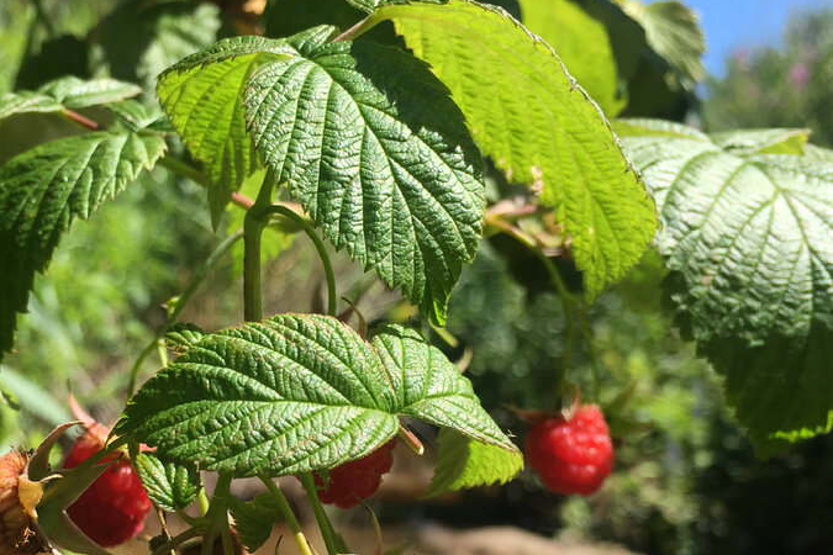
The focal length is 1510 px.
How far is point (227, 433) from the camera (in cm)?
14.2
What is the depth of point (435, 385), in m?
0.154
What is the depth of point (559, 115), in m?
0.167
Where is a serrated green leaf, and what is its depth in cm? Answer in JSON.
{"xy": [299, 398], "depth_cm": 14.6}
